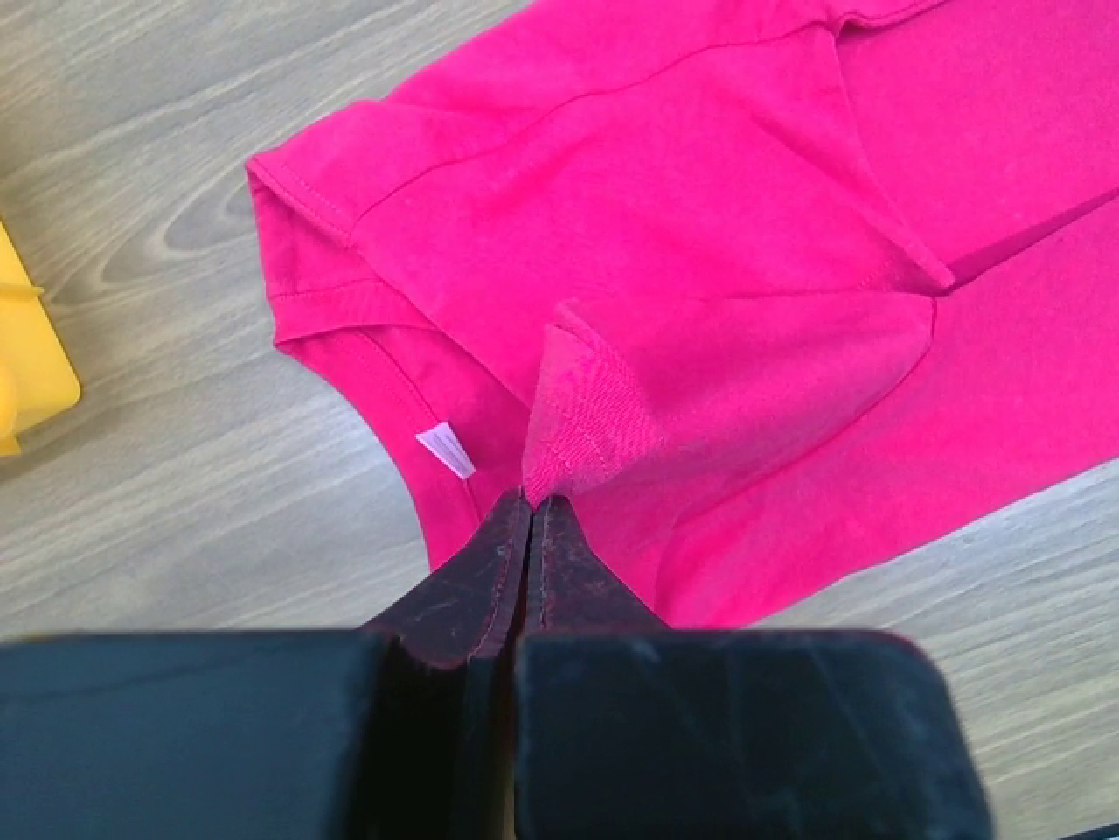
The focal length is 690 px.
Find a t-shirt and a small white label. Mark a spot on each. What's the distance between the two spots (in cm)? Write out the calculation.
T-shirt: pixel (700, 210), depth ≈ 27.6 cm
Small white label: pixel (446, 452), depth ≈ 27.7 cm
Difference across the image ≈ 14.1 cm
Depth difference = 27.7 - 27.6 = 0.1 cm
Total distance = sqrt(difference across the image^2 + depth difference^2) = sqrt(14.1^2 + 0.1^2) = 14.1 cm
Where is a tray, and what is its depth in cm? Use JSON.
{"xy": [27, 375], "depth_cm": 28.6}
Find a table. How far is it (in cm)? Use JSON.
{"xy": [159, 508], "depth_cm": 31.9}
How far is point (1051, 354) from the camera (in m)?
0.265
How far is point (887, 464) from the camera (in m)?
0.274
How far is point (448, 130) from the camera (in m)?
0.273
